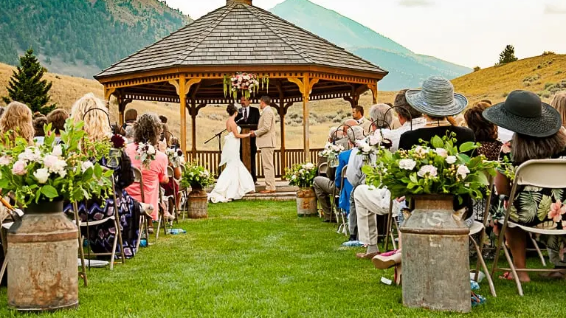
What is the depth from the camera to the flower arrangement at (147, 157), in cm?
846.9
